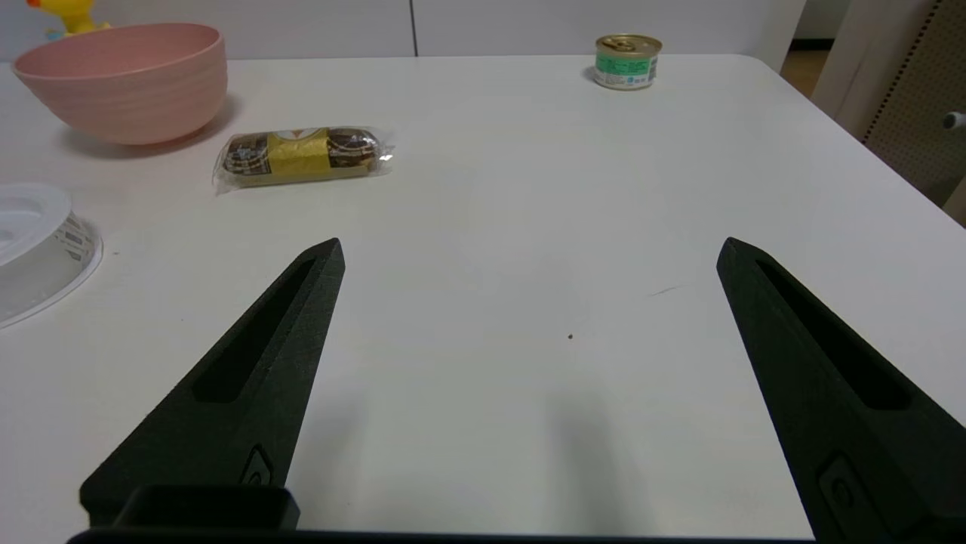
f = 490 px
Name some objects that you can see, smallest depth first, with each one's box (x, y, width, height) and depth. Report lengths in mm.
1. white plastic container: [0, 184, 102, 144]; 269 mm
2. packaged chocolate cake roll: [214, 127, 178, 67]; 352 mm
3. pink bowl: [12, 23, 215, 121]; 369 mm
4. small tin can: [595, 34, 68, 56]; 474 mm

